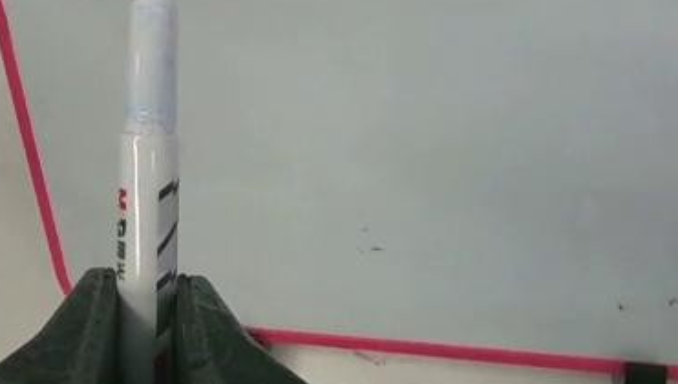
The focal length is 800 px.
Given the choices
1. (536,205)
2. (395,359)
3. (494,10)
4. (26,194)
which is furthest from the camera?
(26,194)

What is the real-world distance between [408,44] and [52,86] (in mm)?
147

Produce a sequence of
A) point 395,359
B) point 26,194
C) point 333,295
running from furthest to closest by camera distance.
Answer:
point 26,194, point 395,359, point 333,295

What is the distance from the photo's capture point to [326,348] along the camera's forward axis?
371mm

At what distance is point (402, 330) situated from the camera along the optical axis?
333 millimetres

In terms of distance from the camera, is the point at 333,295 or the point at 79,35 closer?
the point at 79,35

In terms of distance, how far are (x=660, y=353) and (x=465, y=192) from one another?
89mm

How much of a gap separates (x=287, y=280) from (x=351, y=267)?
0.093 ft

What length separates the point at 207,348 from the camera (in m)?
0.100

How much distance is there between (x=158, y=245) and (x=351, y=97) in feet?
0.584

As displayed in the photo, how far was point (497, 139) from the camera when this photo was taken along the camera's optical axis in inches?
11.47

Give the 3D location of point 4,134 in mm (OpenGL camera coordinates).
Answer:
(-187, 33, -421)

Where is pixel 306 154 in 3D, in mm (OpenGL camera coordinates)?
(-13, 14, -309)

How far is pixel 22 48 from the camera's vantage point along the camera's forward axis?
0.314m

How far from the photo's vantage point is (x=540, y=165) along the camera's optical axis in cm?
29.2

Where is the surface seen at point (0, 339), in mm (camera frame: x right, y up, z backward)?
(-183, -81, -407)

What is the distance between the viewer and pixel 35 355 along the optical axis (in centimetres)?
9.3

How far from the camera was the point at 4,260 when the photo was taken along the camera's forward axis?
0.412 m

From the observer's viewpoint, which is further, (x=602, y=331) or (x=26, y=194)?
(x=26, y=194)

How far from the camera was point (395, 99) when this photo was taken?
293mm

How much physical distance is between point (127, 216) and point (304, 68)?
0.573ft

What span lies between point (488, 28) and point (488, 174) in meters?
0.052
